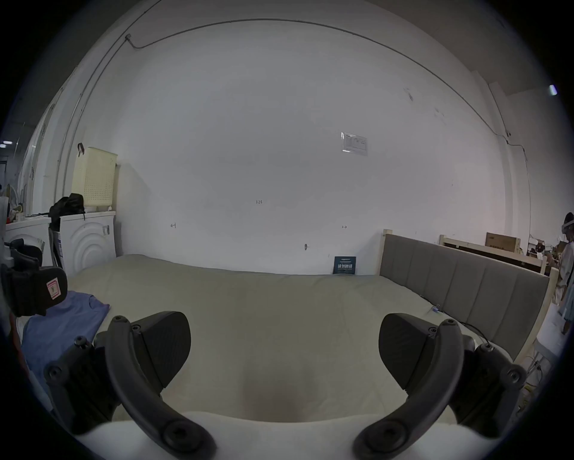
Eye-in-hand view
The point at (384,222) appears at a camera distance of 46.9 in.
The point at (378,272) appears at a camera distance of 45.3 in.
The point at (378,194) appears at a camera distance of 45.9 in.
The point at (421,167) appears at a camera distance of 46.4 in.
The point at (288,82) appears at a camera distance of 40.0 in.
The point at (236,258) appears at a camera distance of 44.3 in.
Measured from the camera, the point at (295,271) is 46.0 in away.
